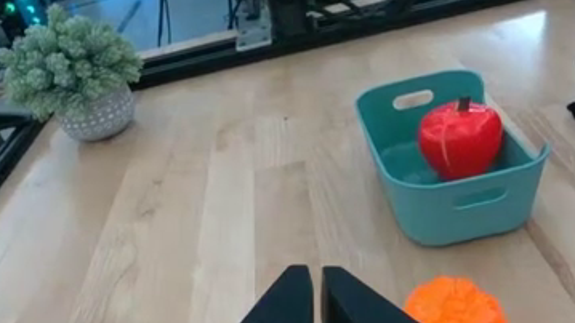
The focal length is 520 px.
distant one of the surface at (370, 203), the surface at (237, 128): The surface at (237, 128).
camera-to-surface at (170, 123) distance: 0.623 metres.
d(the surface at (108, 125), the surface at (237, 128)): 0.160 metres.
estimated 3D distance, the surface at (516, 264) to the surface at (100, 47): 0.471 metres.
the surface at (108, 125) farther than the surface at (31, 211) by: 0.089 metres.
